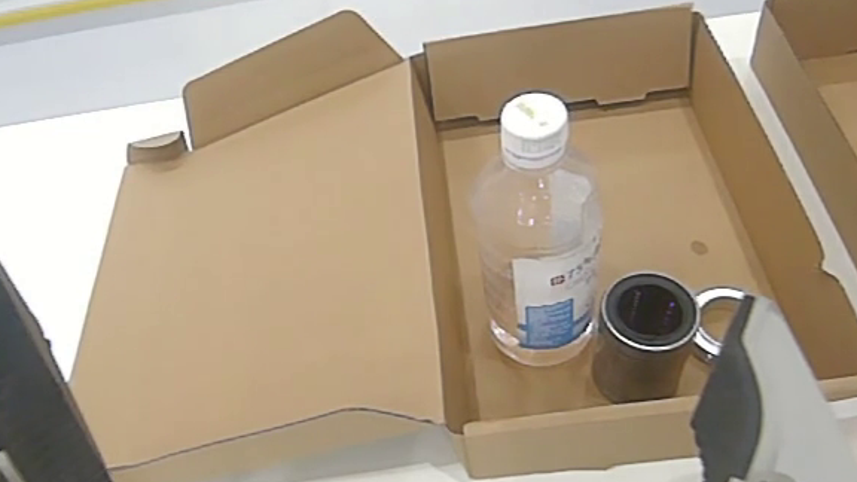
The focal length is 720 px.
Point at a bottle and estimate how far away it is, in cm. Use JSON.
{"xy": [537, 200], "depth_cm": 33.9}
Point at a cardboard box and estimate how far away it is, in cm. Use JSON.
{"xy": [286, 298], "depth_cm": 46.1}
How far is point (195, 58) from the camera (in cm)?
217.7
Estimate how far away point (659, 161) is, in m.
0.527
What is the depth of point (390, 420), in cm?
35.1
